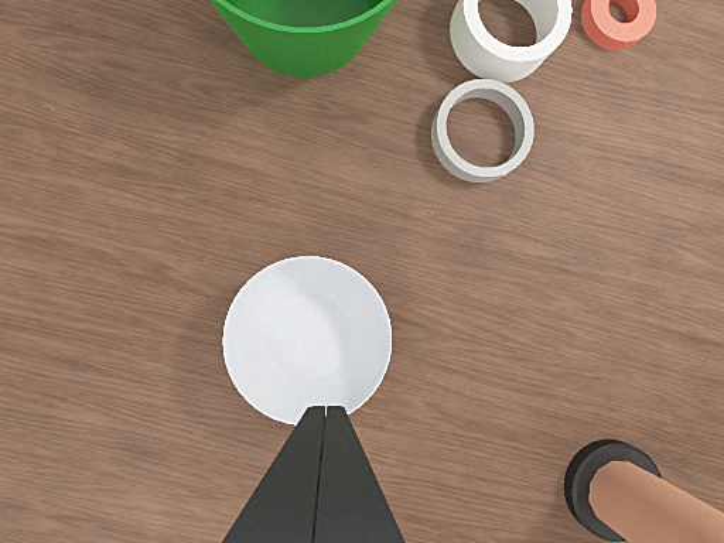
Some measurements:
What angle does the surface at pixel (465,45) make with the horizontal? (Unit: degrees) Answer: 90
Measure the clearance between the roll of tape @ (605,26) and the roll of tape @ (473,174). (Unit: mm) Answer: 110
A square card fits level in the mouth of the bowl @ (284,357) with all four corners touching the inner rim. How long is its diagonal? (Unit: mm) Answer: 137
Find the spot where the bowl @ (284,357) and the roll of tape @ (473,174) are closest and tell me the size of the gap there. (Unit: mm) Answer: 141
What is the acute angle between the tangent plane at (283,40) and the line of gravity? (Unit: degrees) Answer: 10
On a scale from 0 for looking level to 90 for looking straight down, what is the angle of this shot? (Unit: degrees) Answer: 84
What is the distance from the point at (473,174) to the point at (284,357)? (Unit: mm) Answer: 242
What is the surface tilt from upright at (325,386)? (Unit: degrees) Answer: 51
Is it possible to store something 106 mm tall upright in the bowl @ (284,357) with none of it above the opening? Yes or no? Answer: no
